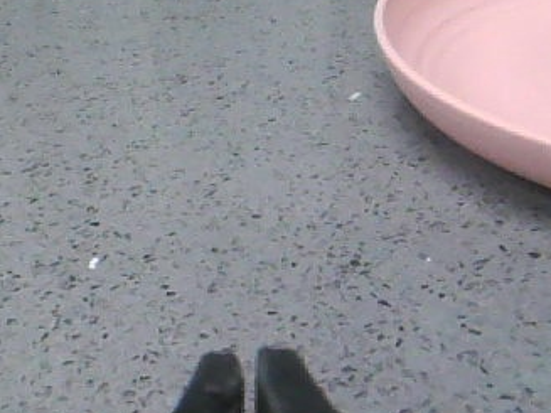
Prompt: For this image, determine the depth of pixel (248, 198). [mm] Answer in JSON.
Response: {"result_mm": 242}

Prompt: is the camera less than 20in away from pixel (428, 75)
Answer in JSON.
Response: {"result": true}

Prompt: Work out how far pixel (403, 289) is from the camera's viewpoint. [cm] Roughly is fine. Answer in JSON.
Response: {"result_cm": 21}

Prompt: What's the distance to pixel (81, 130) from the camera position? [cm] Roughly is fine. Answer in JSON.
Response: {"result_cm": 28}

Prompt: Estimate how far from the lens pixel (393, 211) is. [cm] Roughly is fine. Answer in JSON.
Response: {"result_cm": 23}

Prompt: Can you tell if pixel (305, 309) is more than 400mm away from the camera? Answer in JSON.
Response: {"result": false}

